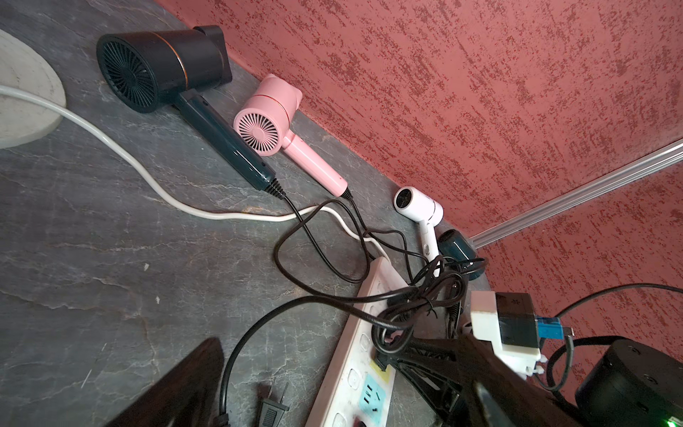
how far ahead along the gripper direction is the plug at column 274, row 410 51 mm
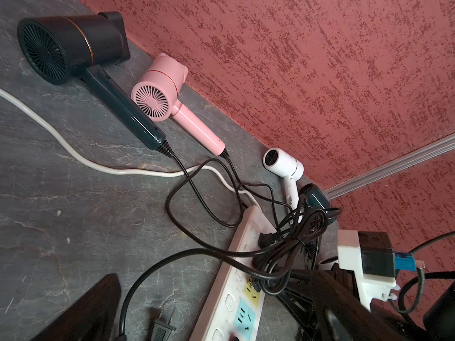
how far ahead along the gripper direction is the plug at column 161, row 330 51 mm
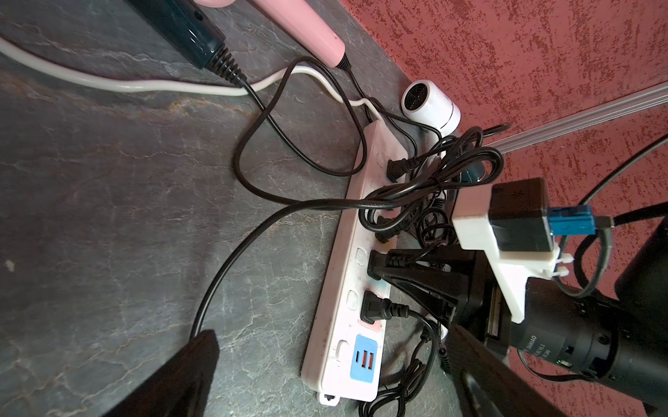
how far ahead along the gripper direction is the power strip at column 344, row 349 70 mm
